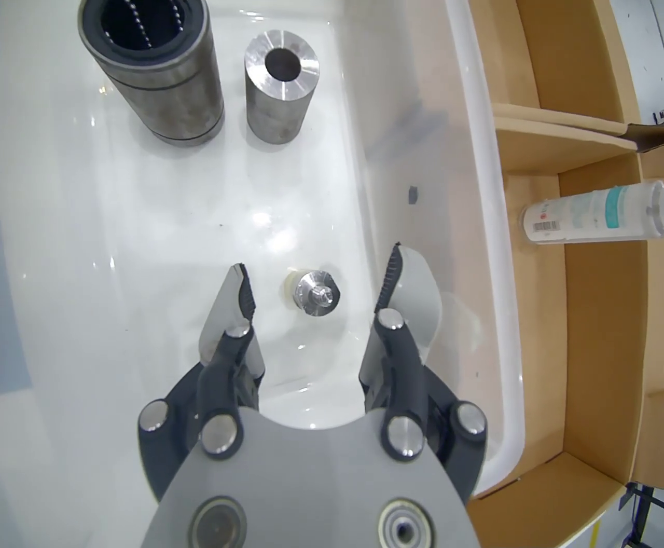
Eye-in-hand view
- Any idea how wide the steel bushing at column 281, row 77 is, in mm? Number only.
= 36
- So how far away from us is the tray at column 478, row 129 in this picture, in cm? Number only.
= 9.6
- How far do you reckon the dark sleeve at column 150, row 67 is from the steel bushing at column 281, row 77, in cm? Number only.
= 6.6
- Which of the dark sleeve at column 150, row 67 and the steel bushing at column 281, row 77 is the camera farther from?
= steel bushing
